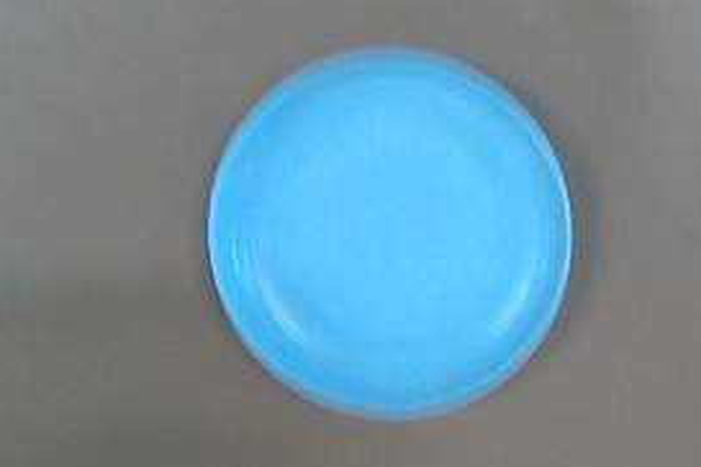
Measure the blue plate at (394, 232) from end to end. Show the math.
Actual span ≈ 19.9 cm
Edge pixels: (206, 233), (573, 233)
Span in the image = 573 − 206 = 367 px
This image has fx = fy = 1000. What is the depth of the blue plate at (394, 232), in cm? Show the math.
Distance from the camera = focal length × actual span / span in the image = 1000 × 19.9 / 367 = 54.2 cm
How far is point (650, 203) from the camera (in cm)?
56.0
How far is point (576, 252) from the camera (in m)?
0.565
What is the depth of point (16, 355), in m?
0.580
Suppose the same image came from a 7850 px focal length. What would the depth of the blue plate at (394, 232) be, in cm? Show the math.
Distance from the camera = focal length × actual span / span in the image = 7850 × 19.9 / 367 = 425.7 cm
